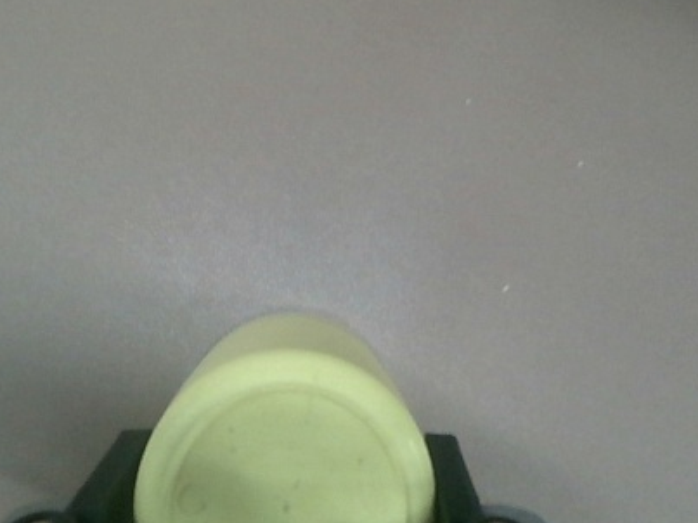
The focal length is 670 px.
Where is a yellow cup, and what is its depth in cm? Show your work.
Location: (284, 480)
Endpoints: (139, 475), (432, 475)
Span in the image = 432 − 139 = 293 px
Physical span ≈ 5.4 cm
Distance from the camera = focal length × physical span ÷ span in the image = 670 × 5.4 ÷ 293 = 12.3 cm
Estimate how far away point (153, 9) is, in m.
0.232
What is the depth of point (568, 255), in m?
0.228
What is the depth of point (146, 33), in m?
0.229
